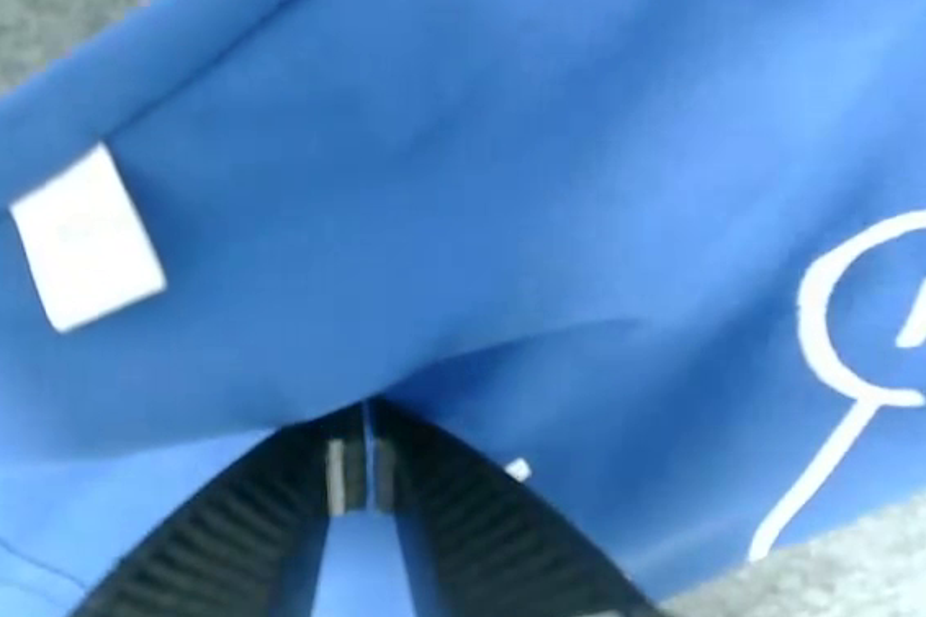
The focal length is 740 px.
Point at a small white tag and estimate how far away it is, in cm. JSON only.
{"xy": [94, 262], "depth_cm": 10.3}
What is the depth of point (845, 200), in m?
0.11
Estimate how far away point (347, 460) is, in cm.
11.3
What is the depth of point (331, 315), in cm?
11.0
